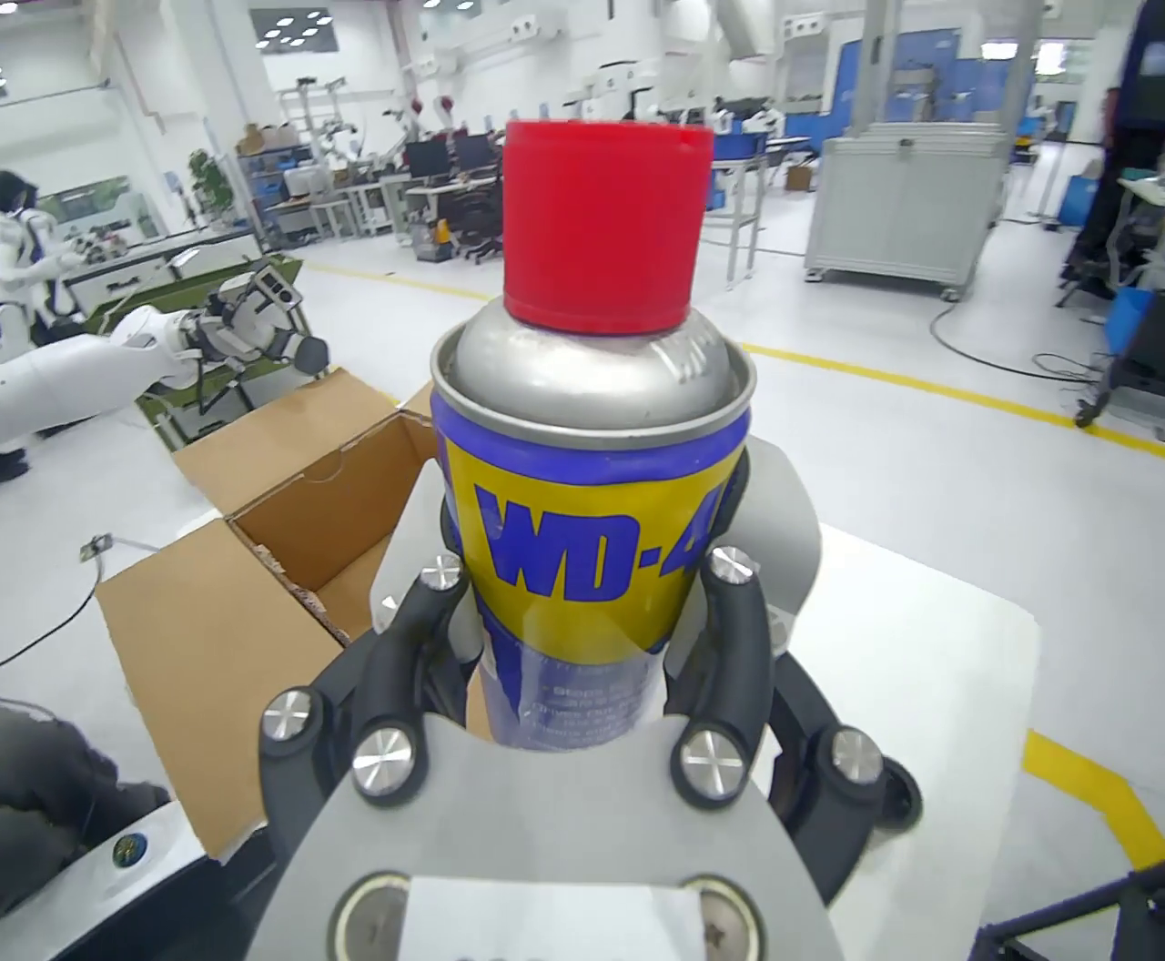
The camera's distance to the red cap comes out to 6 centimetres.
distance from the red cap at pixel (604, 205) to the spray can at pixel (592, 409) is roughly 3 centimetres
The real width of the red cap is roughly 3 centimetres.
